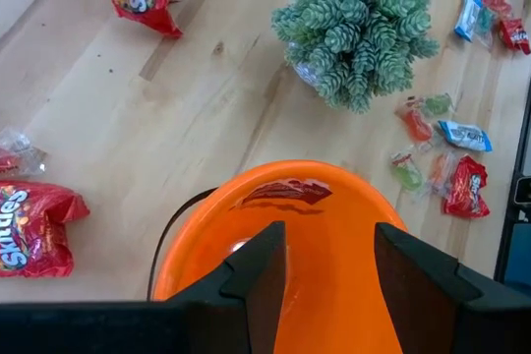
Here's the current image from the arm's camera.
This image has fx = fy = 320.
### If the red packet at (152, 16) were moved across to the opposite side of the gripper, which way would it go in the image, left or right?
Right

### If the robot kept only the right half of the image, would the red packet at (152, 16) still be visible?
No

